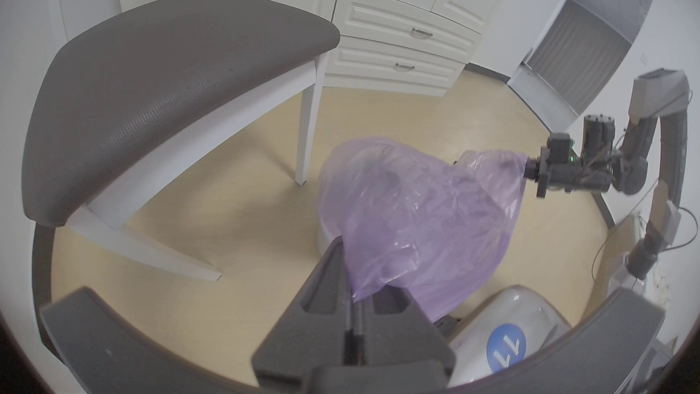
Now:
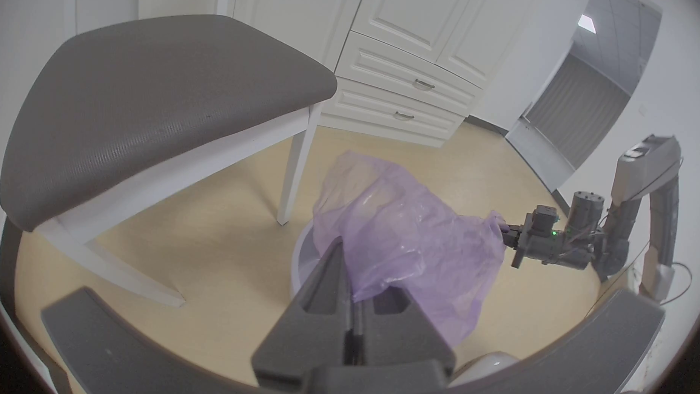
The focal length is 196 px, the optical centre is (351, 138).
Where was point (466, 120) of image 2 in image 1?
[467, 68]
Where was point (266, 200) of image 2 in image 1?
[281, 164]
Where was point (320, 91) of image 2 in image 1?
[324, 41]
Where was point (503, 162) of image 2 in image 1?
[506, 108]
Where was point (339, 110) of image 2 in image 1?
[340, 68]
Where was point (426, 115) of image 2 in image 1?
[426, 65]
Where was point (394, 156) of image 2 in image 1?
[399, 108]
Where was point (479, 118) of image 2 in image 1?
[479, 65]
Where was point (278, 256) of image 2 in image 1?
[301, 214]
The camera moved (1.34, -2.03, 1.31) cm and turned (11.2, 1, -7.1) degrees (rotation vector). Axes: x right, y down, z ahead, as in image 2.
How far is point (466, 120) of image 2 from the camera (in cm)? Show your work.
Match in image 1: (467, 68)
Lens distortion: too large to triangulate
Estimated depth: about 185.1 cm
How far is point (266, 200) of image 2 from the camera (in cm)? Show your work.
Match in image 1: (281, 164)
Lens distortion: small
With the camera's turn undone = (281, 164) rotated by (-11.2, -1, 7.1) degrees = (269, 195)
Disparity in y = 195 - 200 = -5 px, too small to triangulate
Estimated depth: about 53.6 cm
